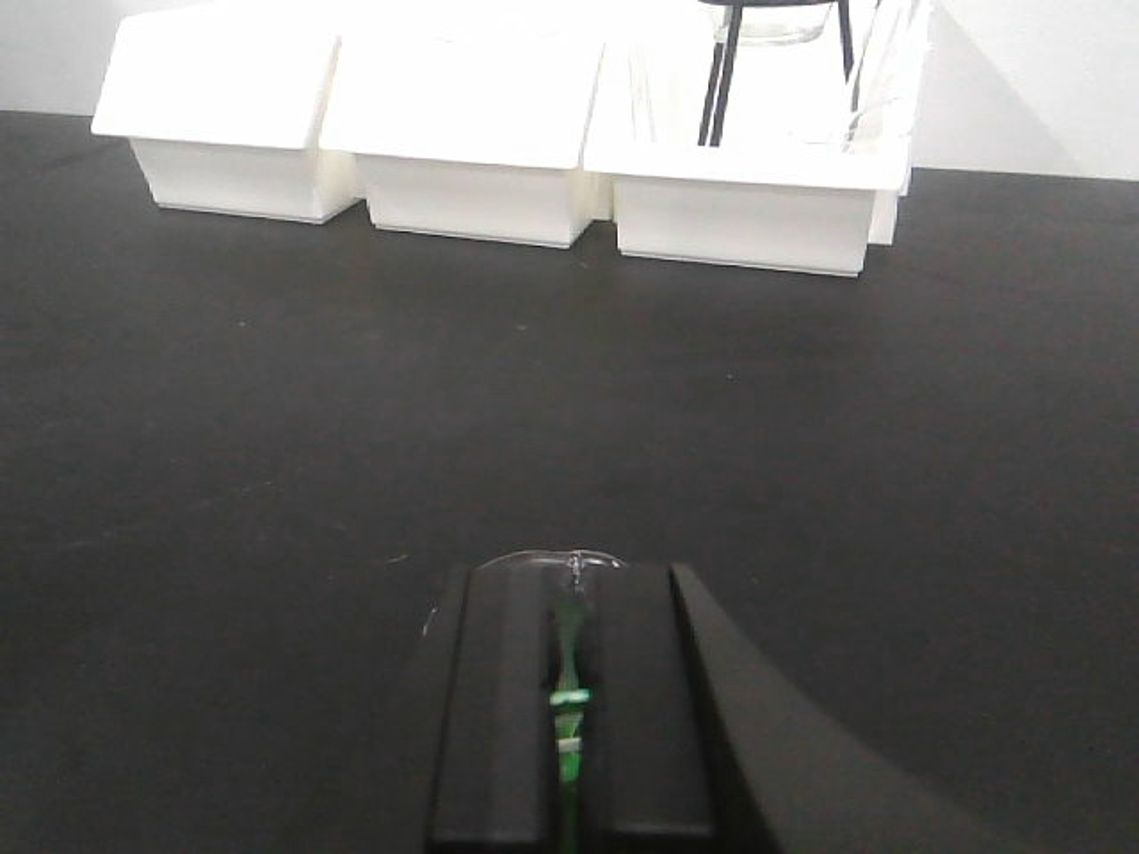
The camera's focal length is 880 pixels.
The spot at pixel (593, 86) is 9.0 cm above the table.
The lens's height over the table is 18.9 cm.
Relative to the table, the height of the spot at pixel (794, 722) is 12.2 cm.
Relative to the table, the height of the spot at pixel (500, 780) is 11.9 cm.
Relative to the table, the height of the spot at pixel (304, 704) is 0.0 cm.
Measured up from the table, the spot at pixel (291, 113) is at 7.1 cm.
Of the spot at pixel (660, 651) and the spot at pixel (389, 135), the spot at pixel (389, 135) is lower.
